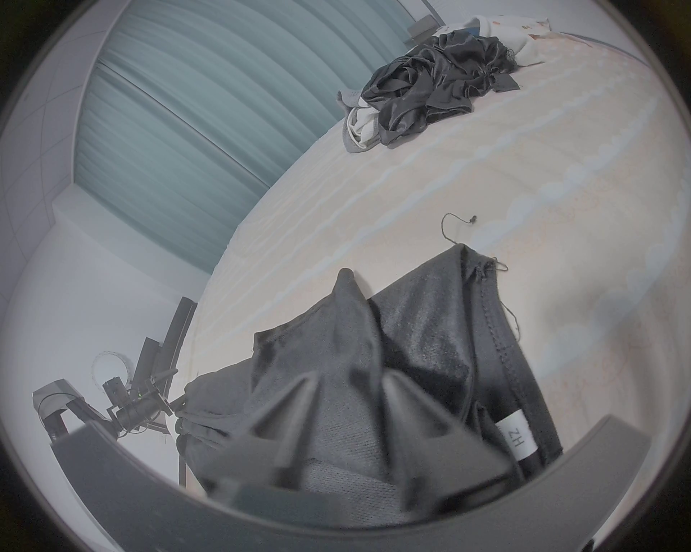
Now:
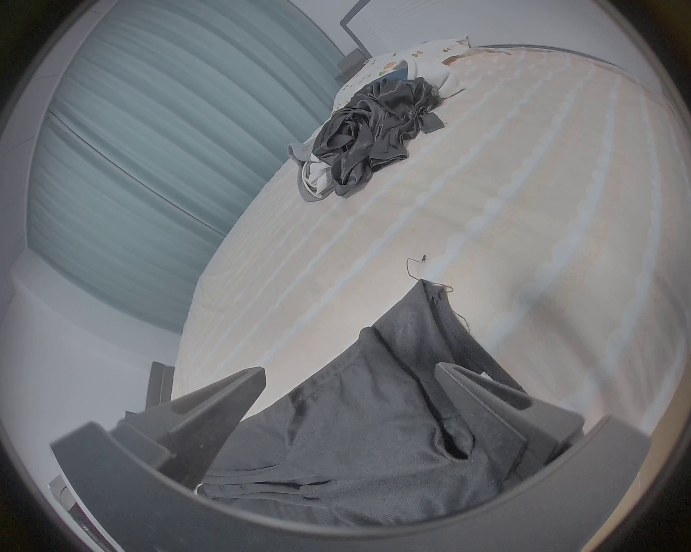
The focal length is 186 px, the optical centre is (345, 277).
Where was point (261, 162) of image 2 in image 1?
[317, 120]
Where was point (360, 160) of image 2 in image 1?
[414, 107]
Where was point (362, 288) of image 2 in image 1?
[383, 246]
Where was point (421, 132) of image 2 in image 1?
[492, 90]
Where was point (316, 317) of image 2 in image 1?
[322, 272]
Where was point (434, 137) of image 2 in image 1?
[506, 96]
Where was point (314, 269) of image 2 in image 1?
[337, 219]
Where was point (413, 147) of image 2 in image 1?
[480, 103]
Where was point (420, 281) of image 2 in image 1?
[458, 247]
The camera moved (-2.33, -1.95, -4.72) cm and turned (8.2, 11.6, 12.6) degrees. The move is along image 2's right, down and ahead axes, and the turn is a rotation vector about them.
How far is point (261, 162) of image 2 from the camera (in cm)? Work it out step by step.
In image 1: (317, 120)
Lens distortion: too large to triangulate
Estimated depth ≈ 122.0 cm
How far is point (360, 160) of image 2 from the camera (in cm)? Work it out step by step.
In image 1: (414, 107)
Lens distortion: too large to triangulate
Estimated depth ≈ 28.8 cm
